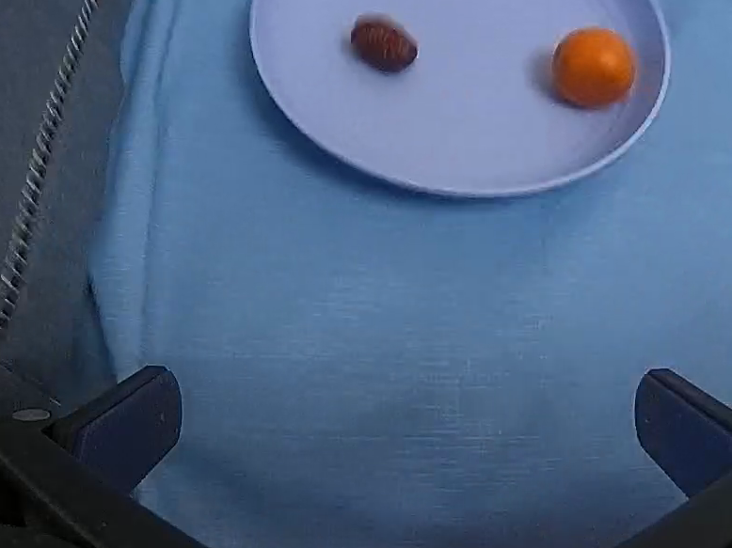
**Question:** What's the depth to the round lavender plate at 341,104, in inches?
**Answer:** About 12.3 inches.

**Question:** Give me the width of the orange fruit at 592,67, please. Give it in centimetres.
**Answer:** I'd put it at 4.0 centimetres.

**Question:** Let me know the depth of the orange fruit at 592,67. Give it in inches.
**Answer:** The camera is 11.9 inches from the orange fruit at 592,67.

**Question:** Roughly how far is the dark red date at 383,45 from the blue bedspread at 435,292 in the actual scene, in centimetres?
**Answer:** Just about 11.5 centimetres.

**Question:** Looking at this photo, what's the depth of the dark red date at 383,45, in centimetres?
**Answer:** 31.2 centimetres from the camera.

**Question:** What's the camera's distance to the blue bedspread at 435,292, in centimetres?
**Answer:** Roughly 27.7 centimetres.

